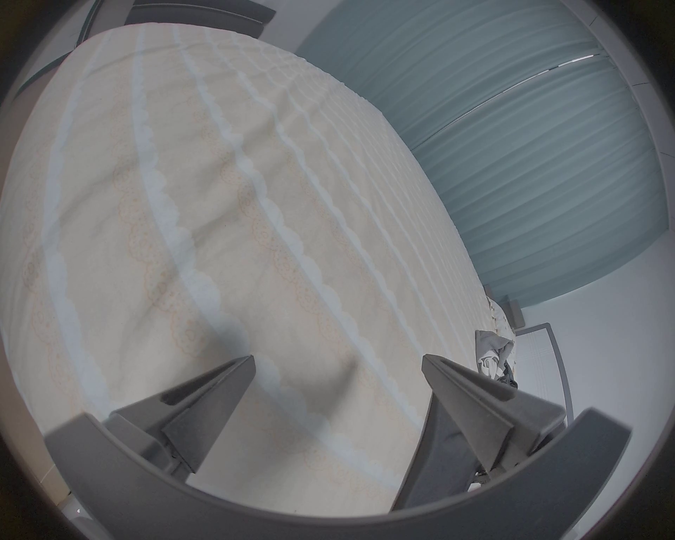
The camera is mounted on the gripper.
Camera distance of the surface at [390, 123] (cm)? 115.2
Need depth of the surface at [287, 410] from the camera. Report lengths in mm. 92
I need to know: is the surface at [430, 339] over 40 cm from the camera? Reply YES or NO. NO
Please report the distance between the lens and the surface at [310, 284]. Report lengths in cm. 14.0
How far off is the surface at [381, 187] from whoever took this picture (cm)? 31.8
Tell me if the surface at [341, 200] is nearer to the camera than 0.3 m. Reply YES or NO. YES
